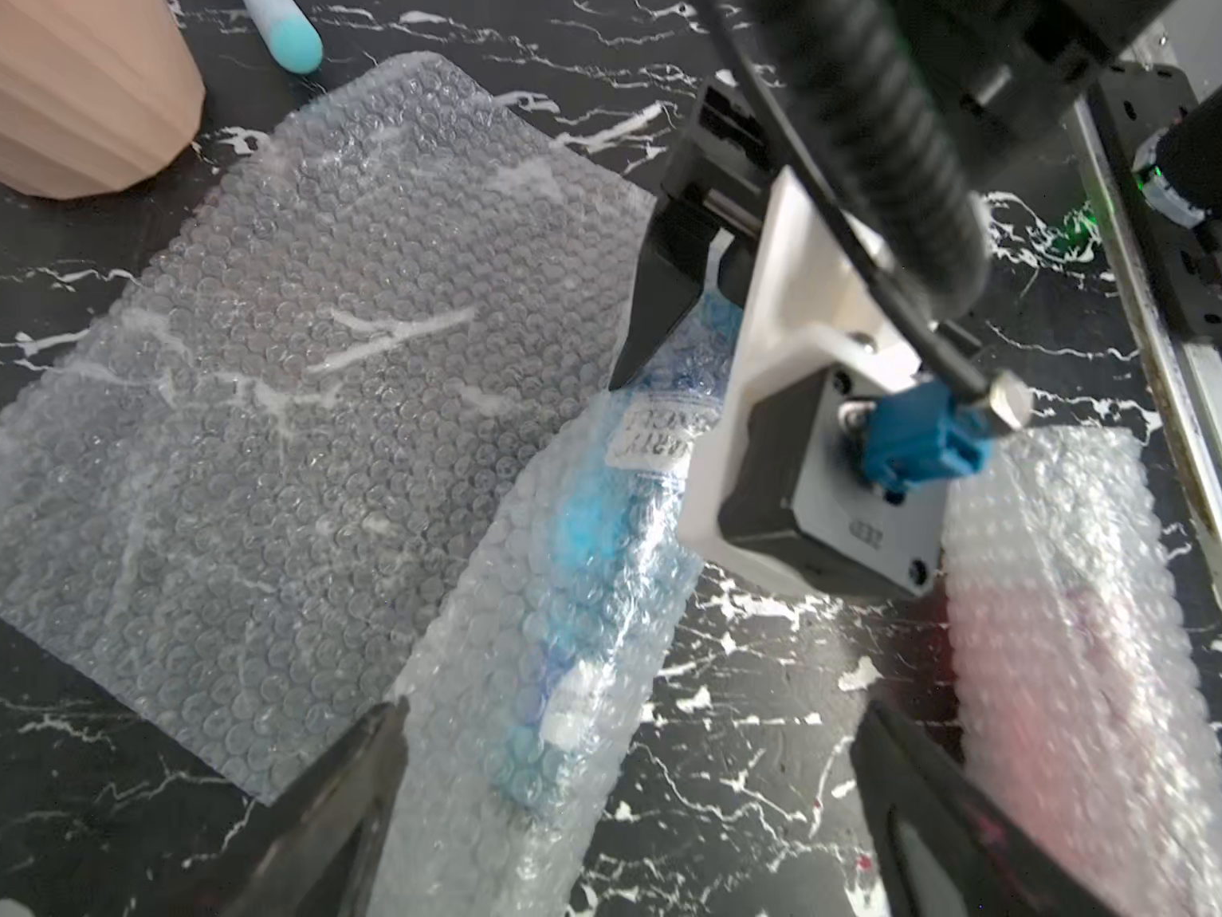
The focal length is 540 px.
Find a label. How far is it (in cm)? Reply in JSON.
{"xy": [661, 423], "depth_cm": 17.8}
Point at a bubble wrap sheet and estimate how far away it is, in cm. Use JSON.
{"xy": [1091, 742], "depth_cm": 17.6}
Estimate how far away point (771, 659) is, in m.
0.229
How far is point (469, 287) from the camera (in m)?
0.271
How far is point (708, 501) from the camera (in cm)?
11.1
